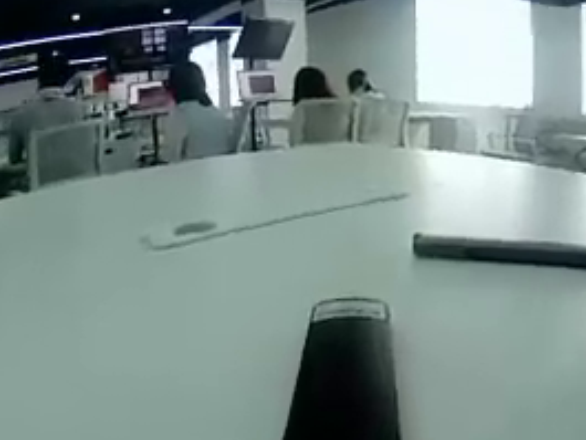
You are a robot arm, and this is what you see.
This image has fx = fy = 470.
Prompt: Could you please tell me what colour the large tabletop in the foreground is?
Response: White or pale grey

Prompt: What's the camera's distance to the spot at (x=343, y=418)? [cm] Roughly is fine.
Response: 13 centimeters

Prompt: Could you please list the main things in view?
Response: There is a large table with a slim dark object on it, a dark gripper part, several seated people, chairs, screens and bright windows.

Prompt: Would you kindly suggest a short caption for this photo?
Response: Tabletop view of a busy office

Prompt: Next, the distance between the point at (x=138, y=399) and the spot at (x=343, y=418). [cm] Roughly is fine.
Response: 9 centimeters

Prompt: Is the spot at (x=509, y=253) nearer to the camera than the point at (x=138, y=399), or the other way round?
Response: the point at (x=138, y=399)

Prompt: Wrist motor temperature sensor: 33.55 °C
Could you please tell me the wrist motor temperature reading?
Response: The wrist motor temperature reading is 33.55 °C.

